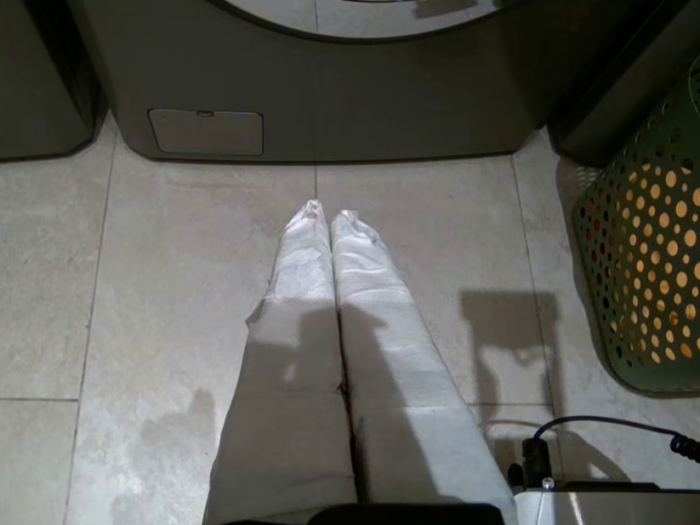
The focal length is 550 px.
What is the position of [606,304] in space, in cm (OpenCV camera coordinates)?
(35.0, 5.7, 81.3)

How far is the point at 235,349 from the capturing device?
0.756 metres

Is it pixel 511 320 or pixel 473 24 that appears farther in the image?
pixel 511 320

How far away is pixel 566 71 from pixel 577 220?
0.232 metres

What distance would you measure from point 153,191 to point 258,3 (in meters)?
0.369

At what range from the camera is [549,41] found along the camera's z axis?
0.679m

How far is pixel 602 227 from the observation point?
80.0 cm

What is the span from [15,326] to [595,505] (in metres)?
0.716

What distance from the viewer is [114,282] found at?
0.756 m

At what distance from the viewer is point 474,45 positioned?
0.665 m

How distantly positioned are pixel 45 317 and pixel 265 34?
19.00 inches

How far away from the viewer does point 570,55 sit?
0.713 m

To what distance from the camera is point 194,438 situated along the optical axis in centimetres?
70.1

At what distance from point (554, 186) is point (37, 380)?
0.821 meters

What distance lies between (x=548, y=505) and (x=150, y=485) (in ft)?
1.517

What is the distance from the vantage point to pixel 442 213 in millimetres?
874

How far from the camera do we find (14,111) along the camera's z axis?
68.7cm

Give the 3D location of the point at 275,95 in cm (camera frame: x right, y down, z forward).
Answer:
(-9.7, -21.4, 69.9)

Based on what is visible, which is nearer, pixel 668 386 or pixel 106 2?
pixel 106 2

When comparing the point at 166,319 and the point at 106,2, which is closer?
the point at 106,2

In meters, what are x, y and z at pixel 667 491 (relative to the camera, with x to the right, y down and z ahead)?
(0.280, 0.204, 0.529)
